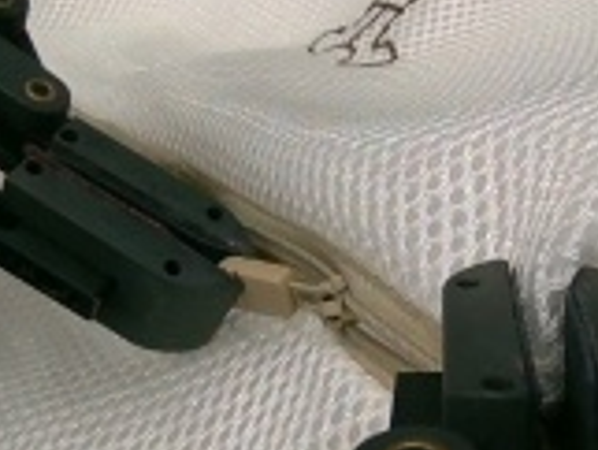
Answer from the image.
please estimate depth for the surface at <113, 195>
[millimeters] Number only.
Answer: 138
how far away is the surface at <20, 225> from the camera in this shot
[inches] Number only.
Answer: 5.3
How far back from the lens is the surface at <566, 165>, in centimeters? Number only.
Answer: 11.7
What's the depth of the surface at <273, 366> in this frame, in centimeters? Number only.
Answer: 14.1
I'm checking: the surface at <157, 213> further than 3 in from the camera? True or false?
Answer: True
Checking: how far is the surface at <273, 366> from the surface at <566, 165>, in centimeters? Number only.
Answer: 6.0
